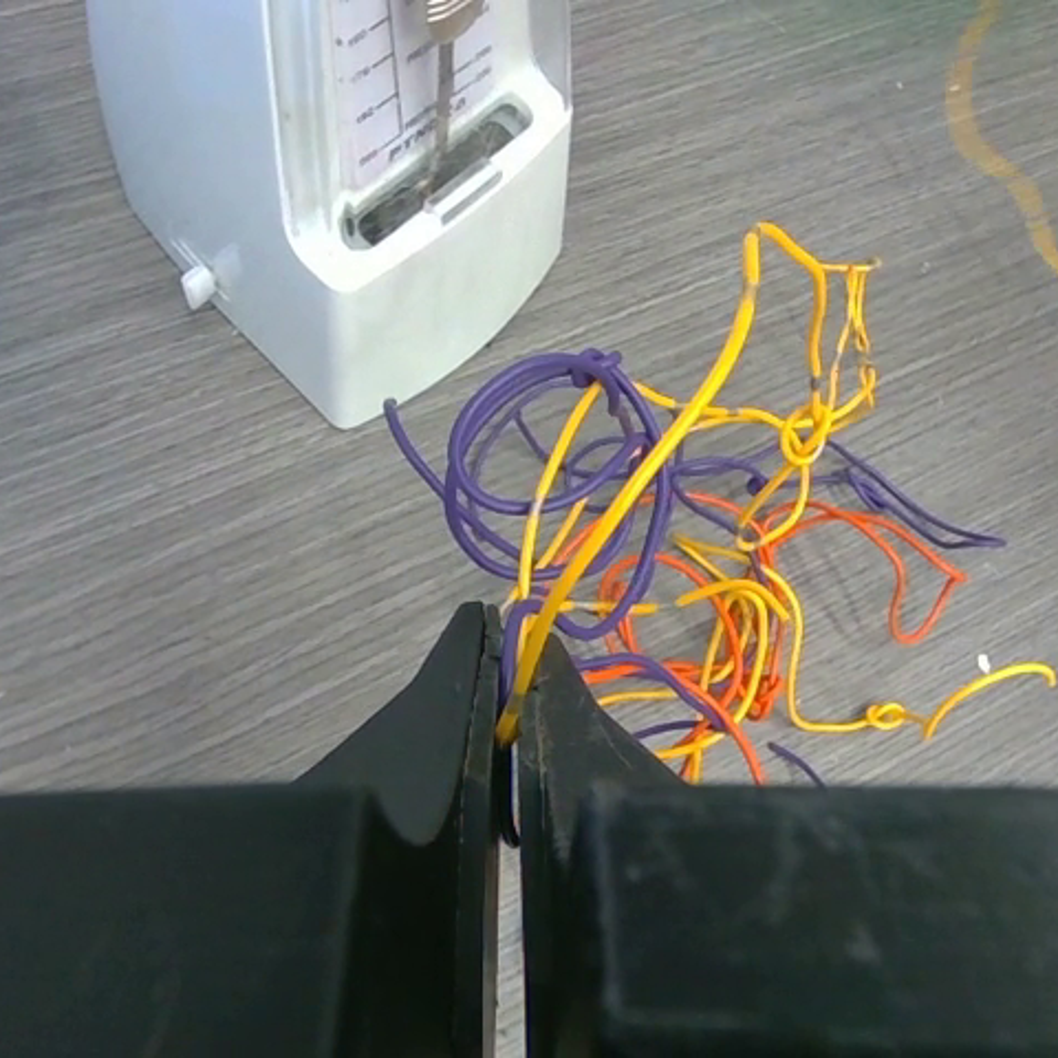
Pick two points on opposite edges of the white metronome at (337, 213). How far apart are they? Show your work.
Real size ≈ 11.9 cm
Endpoints: (137, 213), (563, 213)
Apparent size = 563 - 137 = 426 px
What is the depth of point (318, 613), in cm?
25.7
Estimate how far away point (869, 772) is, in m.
0.271
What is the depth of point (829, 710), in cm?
27.3
